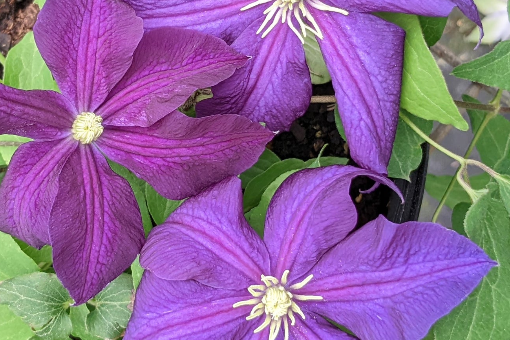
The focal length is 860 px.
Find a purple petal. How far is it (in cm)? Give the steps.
Position in the image: (397, 282)
Opposite edges: (313, 305), (488, 258)
Apparent size = √((488 - 313)² + (305 - 258)²) = 181 px
Actual size ≈ 5.0 cm
Depth = focal length × actual size / apparent size = 860 × 5.0 / 181 = 23.8 cm
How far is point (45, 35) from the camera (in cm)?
24.9
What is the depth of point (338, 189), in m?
0.24
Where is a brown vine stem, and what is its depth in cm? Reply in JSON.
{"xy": [457, 102], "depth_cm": 29.8}
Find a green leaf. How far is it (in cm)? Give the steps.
Position in the image: (424, 78)
Opposite edges: (398, 15), (445, 124)
Apparent size = √((445 - 398)² + (124 - 15)²) = 119 px
Actual size ≈ 3.3 cm
Depth = focal length × actual size / apparent size = 860 × 3.3 / 119 = 23.8 cm
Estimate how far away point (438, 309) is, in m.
0.24
